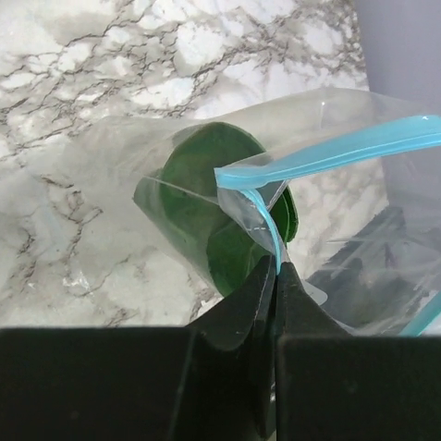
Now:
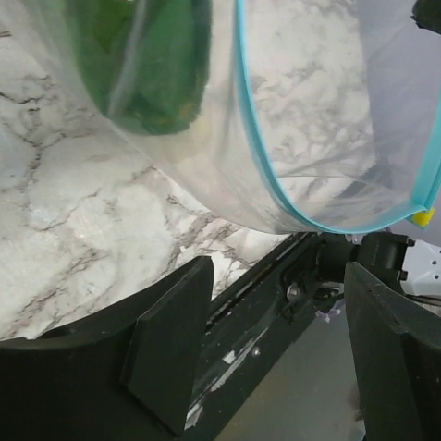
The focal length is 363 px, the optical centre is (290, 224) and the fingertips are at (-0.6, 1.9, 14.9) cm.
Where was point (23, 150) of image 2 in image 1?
[67, 227]
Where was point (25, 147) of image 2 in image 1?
[69, 224]
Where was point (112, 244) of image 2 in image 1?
[140, 304]
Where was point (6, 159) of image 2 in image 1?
[53, 236]
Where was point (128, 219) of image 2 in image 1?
[155, 280]
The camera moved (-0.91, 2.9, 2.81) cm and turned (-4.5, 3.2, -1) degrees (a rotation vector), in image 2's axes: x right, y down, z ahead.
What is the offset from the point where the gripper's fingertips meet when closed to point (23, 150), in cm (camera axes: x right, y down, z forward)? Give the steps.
Same point in image 1: (67, 227)
Lens distortion: small
Corrected for the turn = (67, 227) rotated by (4.5, -3.2, 1) degrees = (38, 194)
Disparity in y = 194 - 150 = 44 px
Pixels from centre = 194 - 224 = -30 px
Depth = (focal length * move down - pixels from centre * move ahead) / disparity = (363 * 2.9 - (-30) * 2.81) / 44 = (1052.7 - (-84.3)) / 44 = 1137 / 44 = 25.8 cm
Right of the camera ≈ -19.3 cm
Down from the camera ≈ -5.3 cm
From the fingertips = (right, down, depth) - fingertips = (-19.3, -5.3, 25.8) - (-0.6, 1.9, 14.9) = (-18.7, -7.2, 10.9) cm
Would closing now pinch that exact spot? no
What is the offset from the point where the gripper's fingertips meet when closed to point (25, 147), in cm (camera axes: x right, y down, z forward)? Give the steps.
Same point in image 1: (69, 224)
Lens distortion: small
Corrected for the turn = (69, 224) rotated by (4.5, -3.2, 1) degrees = (40, 191)
Disparity in y = 191 - 147 = 44 px
Pixels from centre = 191 - 224 = -33 px
Depth = (focal length * move down - pixels from centre * move ahead) / disparity = (363 * 2.9 - (-33) * 2.81) / 44 = (1052.7 - (-92.73)) / 44 = 1145.43 / 44 = 26.0 cm
Right of the camera ≈ -19.3 cm
Down from the camera ≈ -5.6 cm
From the fingertips = (right, down, depth) - fingertips = (-19.3, -5.6, 26.0) - (-0.6, 1.9, 14.9) = (-18.7, -7.5, 11.1) cm
Would closing now pinch that exact spot? no
